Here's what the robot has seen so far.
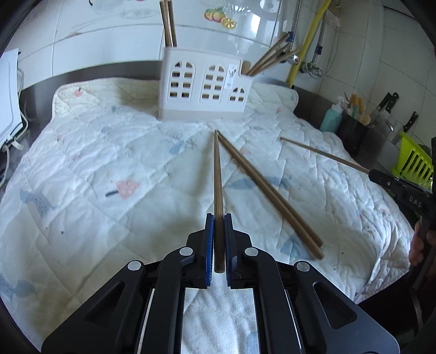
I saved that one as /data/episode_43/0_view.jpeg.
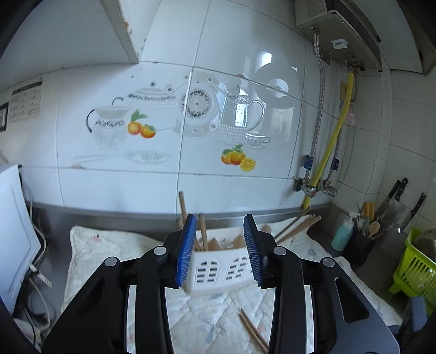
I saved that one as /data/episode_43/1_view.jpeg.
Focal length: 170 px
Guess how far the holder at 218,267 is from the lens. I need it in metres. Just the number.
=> 0.282
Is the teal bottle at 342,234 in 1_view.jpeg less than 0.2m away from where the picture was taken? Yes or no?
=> No.
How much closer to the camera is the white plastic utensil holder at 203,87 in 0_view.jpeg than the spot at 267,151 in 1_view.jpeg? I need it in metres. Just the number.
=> 0.164
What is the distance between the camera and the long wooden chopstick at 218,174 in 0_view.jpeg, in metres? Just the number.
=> 0.172
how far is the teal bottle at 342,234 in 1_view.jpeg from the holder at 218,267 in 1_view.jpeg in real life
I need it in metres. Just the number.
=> 0.506
